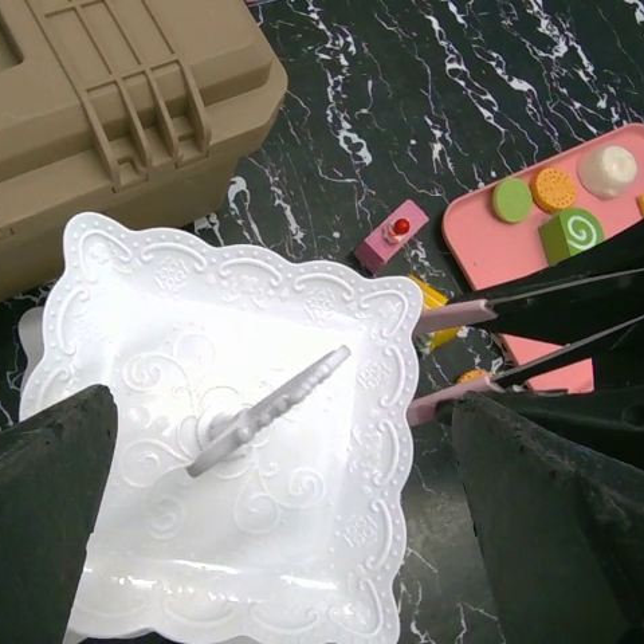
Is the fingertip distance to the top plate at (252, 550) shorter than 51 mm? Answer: No.
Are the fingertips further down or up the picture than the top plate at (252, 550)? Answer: Up.
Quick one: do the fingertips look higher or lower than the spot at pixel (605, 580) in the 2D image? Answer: Higher.
